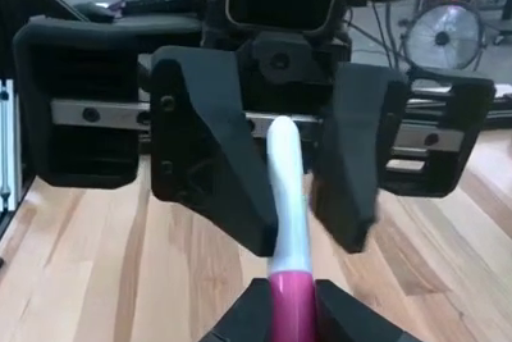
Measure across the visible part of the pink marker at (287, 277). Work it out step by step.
Actual size ≈ 1.1 cm
Opposite edges: (270, 277), (312, 277)
Size in pixels = 312 − 270 = 42 px
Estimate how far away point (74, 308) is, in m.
0.34
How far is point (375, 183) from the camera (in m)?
0.12
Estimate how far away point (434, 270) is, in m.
0.37
